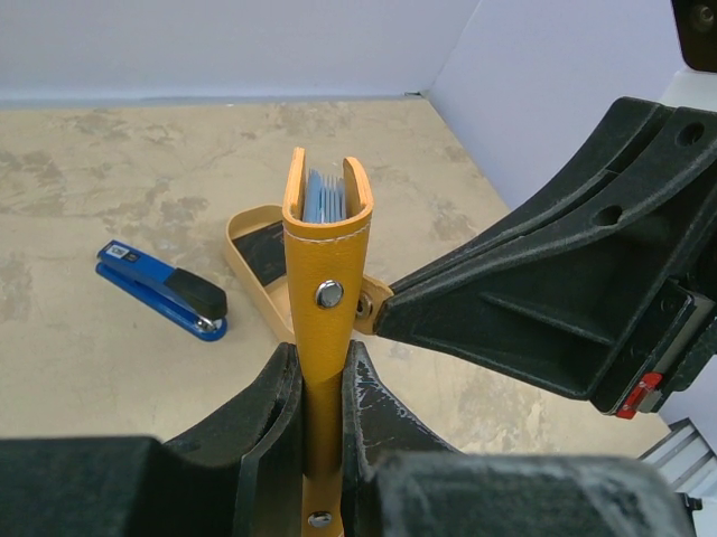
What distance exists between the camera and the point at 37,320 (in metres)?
0.459

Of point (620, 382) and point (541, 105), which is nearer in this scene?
point (620, 382)

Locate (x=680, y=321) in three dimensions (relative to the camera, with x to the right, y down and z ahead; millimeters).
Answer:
(100, 16, 149)

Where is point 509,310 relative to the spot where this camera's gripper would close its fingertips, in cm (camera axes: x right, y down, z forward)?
(6.1, -1.2, 1.6)

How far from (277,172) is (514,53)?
1.513ft

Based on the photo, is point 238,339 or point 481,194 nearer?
point 238,339

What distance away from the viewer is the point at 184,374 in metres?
0.481

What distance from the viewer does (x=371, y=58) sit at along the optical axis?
84.5 centimetres

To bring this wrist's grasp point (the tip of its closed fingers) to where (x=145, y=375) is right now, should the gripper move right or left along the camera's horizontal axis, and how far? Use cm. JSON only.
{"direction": "left", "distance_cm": 20.0}

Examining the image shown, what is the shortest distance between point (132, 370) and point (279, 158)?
37.3 centimetres

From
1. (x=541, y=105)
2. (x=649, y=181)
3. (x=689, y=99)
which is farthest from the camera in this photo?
(x=541, y=105)

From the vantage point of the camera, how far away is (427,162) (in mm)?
833

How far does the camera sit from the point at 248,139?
707 millimetres

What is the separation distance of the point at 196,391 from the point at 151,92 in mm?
461

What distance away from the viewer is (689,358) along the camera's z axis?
0.507 feet

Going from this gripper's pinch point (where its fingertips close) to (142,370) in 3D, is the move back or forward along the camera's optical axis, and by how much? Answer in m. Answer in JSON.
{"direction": "forward", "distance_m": 0.320}

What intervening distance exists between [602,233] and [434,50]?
0.861 m

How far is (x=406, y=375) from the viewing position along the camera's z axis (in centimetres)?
57.7

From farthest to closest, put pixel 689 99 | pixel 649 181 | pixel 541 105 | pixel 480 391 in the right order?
pixel 541 105 → pixel 480 391 → pixel 689 99 → pixel 649 181

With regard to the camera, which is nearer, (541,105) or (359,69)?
(541,105)

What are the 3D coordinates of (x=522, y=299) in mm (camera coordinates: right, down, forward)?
(55, 10, 162)

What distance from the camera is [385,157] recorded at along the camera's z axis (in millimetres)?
800

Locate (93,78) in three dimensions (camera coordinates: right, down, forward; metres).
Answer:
(-0.358, -0.256, 0.642)

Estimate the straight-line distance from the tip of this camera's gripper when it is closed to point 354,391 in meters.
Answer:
0.049

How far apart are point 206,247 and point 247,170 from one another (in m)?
0.150

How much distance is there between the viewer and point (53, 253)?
50.2 centimetres

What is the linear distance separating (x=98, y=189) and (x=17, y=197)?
0.081 meters
